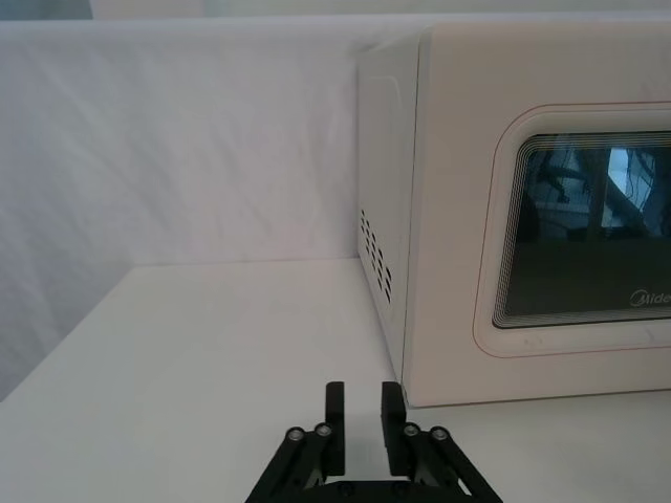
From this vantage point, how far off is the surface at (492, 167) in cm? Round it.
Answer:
22 centimetres
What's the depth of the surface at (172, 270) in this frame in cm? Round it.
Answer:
54 centimetres
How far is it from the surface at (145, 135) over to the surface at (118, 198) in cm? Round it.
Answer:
9 centimetres
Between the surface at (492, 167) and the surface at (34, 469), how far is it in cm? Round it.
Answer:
33 centimetres
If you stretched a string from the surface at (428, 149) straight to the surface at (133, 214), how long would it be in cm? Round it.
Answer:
44 centimetres
